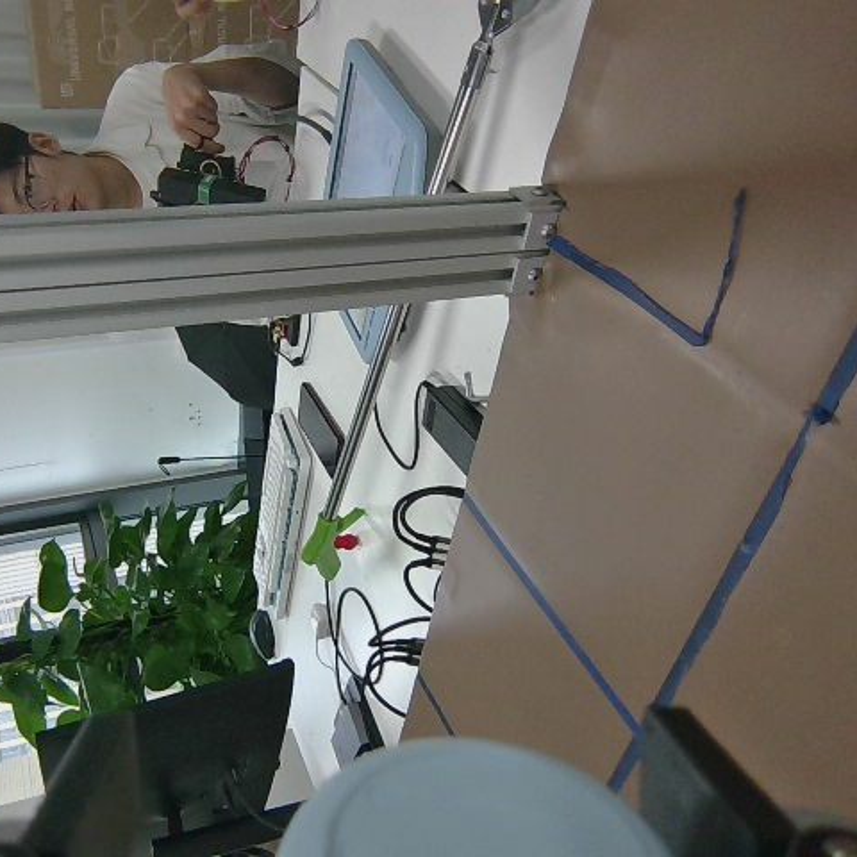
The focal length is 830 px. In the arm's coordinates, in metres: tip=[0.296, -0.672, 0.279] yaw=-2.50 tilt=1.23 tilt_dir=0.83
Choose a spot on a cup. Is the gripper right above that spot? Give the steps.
Cup: at (461, 804)
Spot straight below the gripper: right of the image
Gap right in the image: about 0.042 m, after correcting for the viewing angle (in raw pixels, the point is left of the landing spot)
Gap up in the image: about 0.017 m
Image right, in the arm's axes = (cos(yaw), sin(yaw)) = (cos(-2.50), sin(-2.50)) = (-0.801, -0.598)
Image up, in the arm's axes = (-sin(yaw), cos(yaw)) = (0.598, -0.801)
Move = gap right * image right + gap up * image up = 0.042 * (-0.801, -0.598) + 0.017 * (0.598, -0.801) = (-0.023, -0.039) m
Target = tip + move = (0.296, -0.672) + (-0.023, -0.039) = (0.273, -0.711) m
Distance to move = sqrt((-0.023)^2 + (-0.039)^2) = 0.045 m
Lined up (within 0.02 m)? 0.045 >= 0.02, so no
